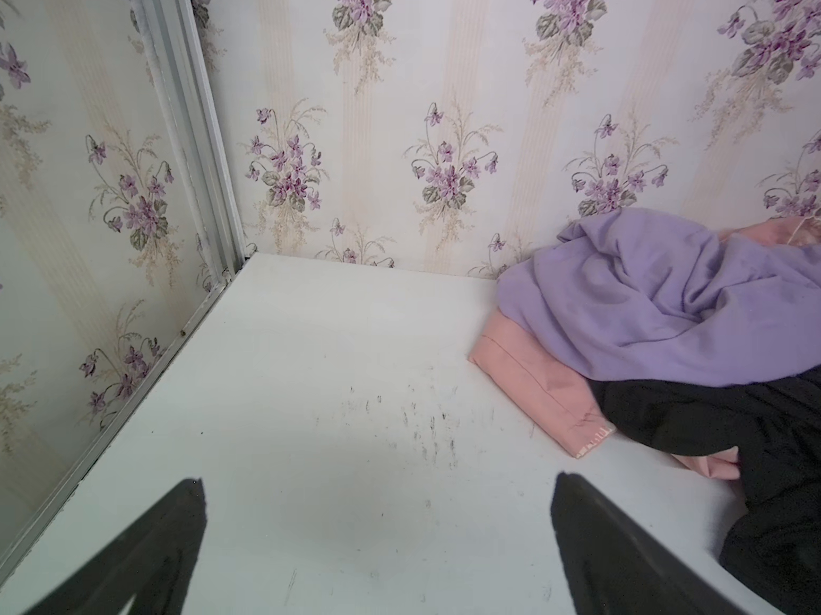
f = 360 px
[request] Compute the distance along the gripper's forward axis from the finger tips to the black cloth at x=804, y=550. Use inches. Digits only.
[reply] 3.1
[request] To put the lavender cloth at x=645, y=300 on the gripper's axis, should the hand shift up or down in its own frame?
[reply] down
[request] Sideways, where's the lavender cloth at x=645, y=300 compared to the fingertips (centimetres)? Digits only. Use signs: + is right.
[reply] 25.3
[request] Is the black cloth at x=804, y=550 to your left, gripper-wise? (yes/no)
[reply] No.
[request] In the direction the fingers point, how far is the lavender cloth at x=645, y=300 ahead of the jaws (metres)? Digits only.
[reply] 0.235
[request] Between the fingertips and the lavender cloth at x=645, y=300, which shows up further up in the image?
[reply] The lavender cloth at x=645, y=300.
